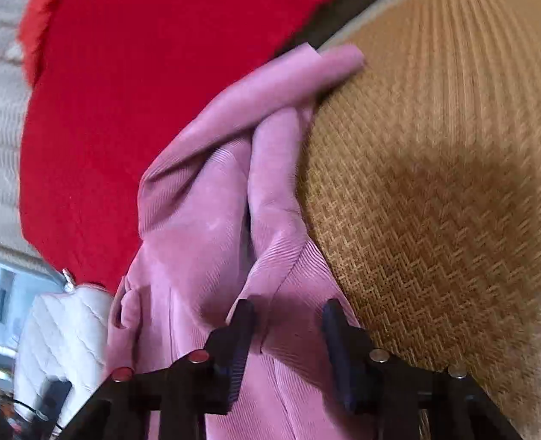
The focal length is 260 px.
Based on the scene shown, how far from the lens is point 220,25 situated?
1.002 ft

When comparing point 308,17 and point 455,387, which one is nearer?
point 455,387

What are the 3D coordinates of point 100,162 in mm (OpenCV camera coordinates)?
(-363, -126, 468)

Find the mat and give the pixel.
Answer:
[474, 150]

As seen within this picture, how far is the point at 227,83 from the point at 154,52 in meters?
0.15

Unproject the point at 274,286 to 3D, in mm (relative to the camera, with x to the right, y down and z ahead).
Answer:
(2, 36, 138)

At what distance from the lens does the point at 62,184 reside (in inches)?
20.84

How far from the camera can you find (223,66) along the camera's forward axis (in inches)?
13.35

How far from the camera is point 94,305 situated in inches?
22.05

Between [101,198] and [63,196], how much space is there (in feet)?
0.57

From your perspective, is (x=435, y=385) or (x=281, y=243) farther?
(x=281, y=243)

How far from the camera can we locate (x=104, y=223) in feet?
1.80

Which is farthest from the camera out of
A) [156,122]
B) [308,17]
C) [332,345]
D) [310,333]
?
[156,122]

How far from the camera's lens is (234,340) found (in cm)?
9.0

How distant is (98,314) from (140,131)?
18.71 inches

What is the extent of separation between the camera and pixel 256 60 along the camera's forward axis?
0.33 metres

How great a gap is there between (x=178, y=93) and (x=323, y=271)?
37.4 centimetres

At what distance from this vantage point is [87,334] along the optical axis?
521mm
